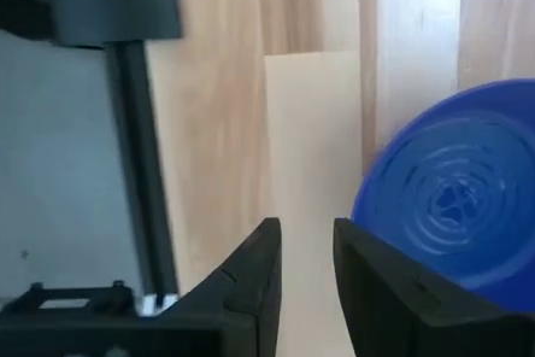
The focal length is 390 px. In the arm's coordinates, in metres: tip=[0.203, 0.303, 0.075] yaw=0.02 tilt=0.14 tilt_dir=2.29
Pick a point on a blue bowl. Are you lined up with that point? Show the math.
Blue bowl: pixel (506, 191)
Spot straight below the gripper: (306, 161)
Gap right in the picture ≈ 0.079 m
Gap up in the picture ≈ -0.004 m
Picture right, in the arm's axes = (cos(yaw), sin(yaw)) = (cos(0.02), sin(0.02)) = (1.000, 0.020)
Picture up, in the arm's axes = (-sin(yaw), cos(yaw)) = (-0.020, 1.000)
Move = gap right × picture right + gap up × picture up = 0.079 × (1.000, 0.020) + (-0.004) × (-0.020, 1.000) = (0.079, -0.002) m
Target = tip + move = (0.203, 0.303) + (0.079, -0.002) = (0.282, 0.301) m
Length of the move = √(0.079² + (-0.002)²) = 0.079 m
Lined up (within 0.02 m)? 0.079 ≥ 0.02, so no
